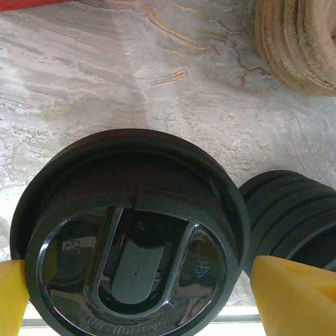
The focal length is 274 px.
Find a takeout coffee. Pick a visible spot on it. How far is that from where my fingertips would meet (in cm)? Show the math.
Where the fingertips would meet: pixel (141, 271), depth ≈ 9.3 cm
Takeout coffee: pixel (130, 245), depth ≈ 8.3 cm
Forward = object depth - fingertip depth = 8.3 - 9.3 = -1.0 cm
Right of the fingertips ≈ -0.3 cm
Down from the fingertips ≈ -1.2 cm
Straight-line distance = √(forward² + right² + down²) = √((-1.0)² + (-0.3)² + (-1.2)²) = 1.6 cm
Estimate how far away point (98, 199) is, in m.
0.08
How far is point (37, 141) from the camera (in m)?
0.20
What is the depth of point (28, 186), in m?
0.09
